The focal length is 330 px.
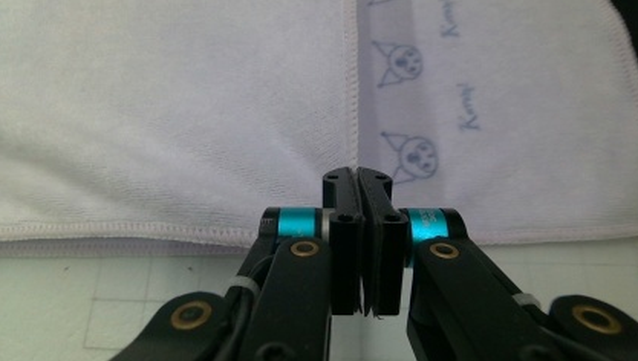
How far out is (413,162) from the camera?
16.0 centimetres

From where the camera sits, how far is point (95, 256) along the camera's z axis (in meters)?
0.154

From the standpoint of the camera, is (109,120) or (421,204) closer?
(421,204)

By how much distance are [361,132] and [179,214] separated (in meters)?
0.096

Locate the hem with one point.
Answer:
(352, 159)

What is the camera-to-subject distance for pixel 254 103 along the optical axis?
0.172 meters

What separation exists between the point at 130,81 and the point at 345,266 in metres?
0.166

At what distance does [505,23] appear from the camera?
179 millimetres

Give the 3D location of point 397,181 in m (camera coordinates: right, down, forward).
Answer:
(0.037, 0.000, 0.157)

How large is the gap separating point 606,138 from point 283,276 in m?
0.176

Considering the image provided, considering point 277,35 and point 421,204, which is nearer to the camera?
point 421,204

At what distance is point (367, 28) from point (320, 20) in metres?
0.027

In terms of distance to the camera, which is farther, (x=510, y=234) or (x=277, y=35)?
(x=277, y=35)

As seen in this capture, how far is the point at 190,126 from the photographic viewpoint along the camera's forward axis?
17.1 cm

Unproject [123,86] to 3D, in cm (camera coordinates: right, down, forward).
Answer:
(-10.7, -5.1, 18.1)

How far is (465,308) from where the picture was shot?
0.056m

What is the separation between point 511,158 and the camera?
0.155 metres

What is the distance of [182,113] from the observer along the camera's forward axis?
174mm
